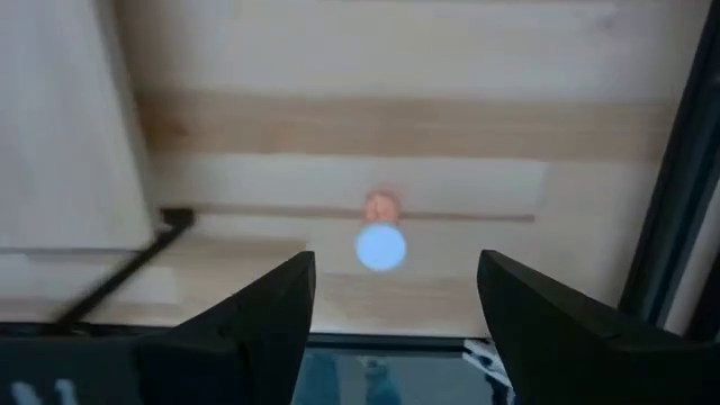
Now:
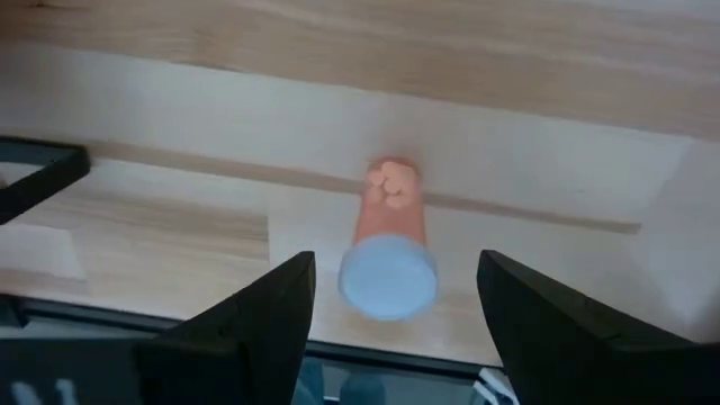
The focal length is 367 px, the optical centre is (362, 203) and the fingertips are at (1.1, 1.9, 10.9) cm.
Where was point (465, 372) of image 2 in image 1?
[454, 346]
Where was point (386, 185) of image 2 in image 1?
[377, 208]
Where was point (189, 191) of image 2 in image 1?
[256, 230]
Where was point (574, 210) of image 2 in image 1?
[492, 211]
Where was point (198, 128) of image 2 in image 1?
[263, 189]
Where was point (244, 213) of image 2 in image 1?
[290, 240]
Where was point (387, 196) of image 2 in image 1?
[378, 215]
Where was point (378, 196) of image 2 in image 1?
[373, 215]
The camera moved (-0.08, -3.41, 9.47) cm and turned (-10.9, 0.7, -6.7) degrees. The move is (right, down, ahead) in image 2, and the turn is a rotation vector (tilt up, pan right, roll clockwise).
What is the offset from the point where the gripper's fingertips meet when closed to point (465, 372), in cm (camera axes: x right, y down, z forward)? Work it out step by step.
Same point in image 1: (454, 346)
Lens distortion: small
Without the rotation = (454, 346) rotated by (10.9, -0.7, 6.7) degrees = (432, 279)
Disparity in y = 279 − 372 = -93 px
Pixels from centre = 279 − 203 = 76 px
Depth = (focal length × move down − pixels from centre × move ahead) ÷ disparity = (367 × (-3.41) − 76 × 9.47) ÷ (-93) = (-1251.47 − 719.72) ÷ (-93) = -1971.19 ÷ (-93) = 21.2 cm
Right of the camera = (x − centre x) × depth ÷ focal length = (465 − 362) × 21.2 ÷ 367 = 5.9 cm
Down from the camera = (y − centre y) × depth ÷ focal length = (372 − 203) × 21.2 ÷ 367 = 9.8 cm
Offset = (right, down, depth) − fingertips = (5.9, 9.8, 21.2) − (1.1, 1.9, 10.9) = (4.8, 7.9, 10.3) cm
Between the fingers? no
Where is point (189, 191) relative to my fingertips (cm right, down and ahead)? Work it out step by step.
Same point in image 1: (256, 230)
Lens distortion: small
Without the rotation = (256, 230) rotated by (10.9, -0.7, 6.7) degrees = (252, 147)
Disparity in x = 252 − 189 = 63 px
Pixels from centre = 252 − 362 = -110 px
Depth = (focal length × move right − pixels from centre × move ahead) ÷ disparity = (367 × (-0.08) − (-110) × 9.47) ÷ 63 = (-29.36 − (-1041.7)) ÷ 63 = 1012.34 ÷ 63 = 16.1 cm
Right of the camera = (x − centre x) × depth ÷ focal length = (189 − 362) × 16.1 ÷ 367 = -7.6 cm
Down from the camera = (y − centre y) × depth ÷ focal length = (191 − 203) × 16.1 ÷ 367 = -0.5 cm
Offset = (right, down, depth) − fingertips = (-7.6, -0.5, 16.1) − (1.1, 1.9, 10.9) = (-8.7, -2.4, 5.2) cm
Between the fingers? no
